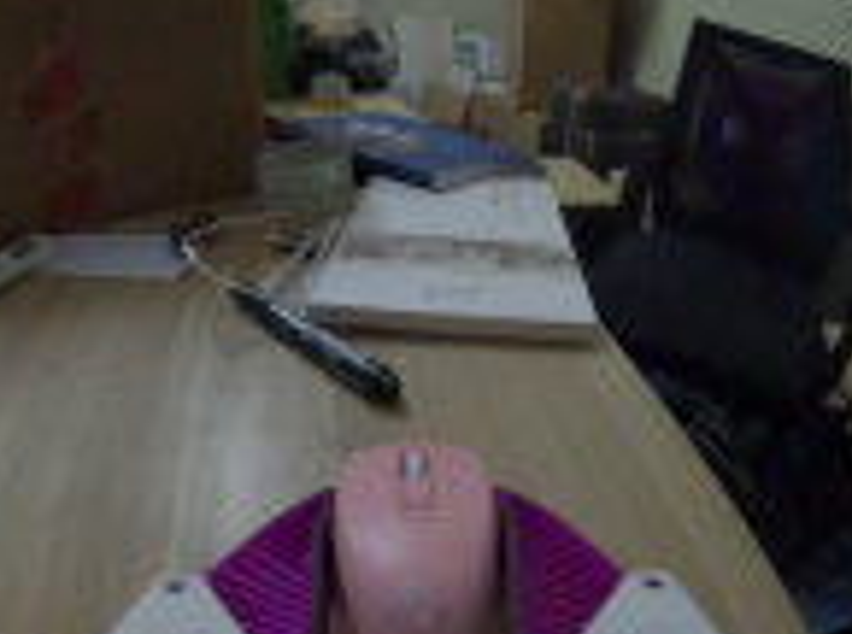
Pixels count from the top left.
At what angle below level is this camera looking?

35 degrees.

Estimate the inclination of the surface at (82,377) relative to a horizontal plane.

0 degrees.

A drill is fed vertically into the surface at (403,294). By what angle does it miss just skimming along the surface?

88 degrees.

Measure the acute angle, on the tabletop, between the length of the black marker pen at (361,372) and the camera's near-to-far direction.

51 degrees.

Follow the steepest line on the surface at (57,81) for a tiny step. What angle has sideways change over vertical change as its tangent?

0 degrees.

